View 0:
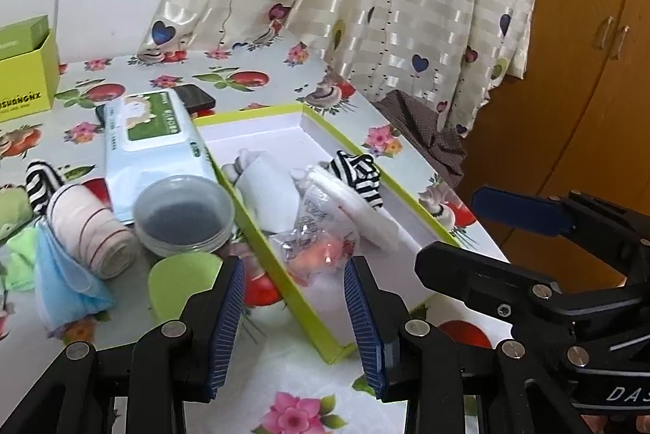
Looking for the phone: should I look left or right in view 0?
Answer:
Left
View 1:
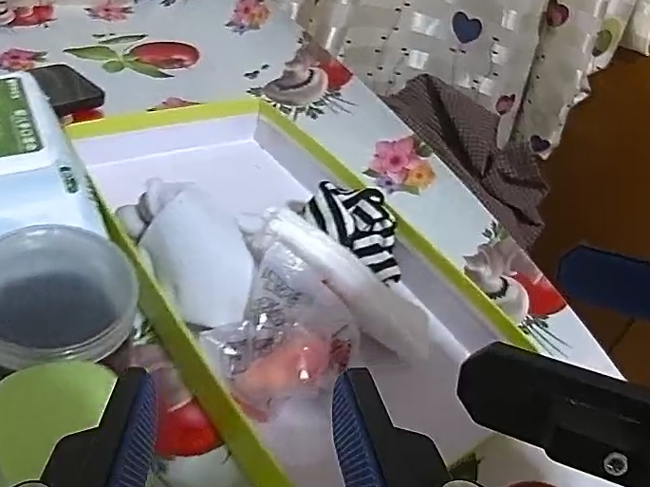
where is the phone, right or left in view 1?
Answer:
Left
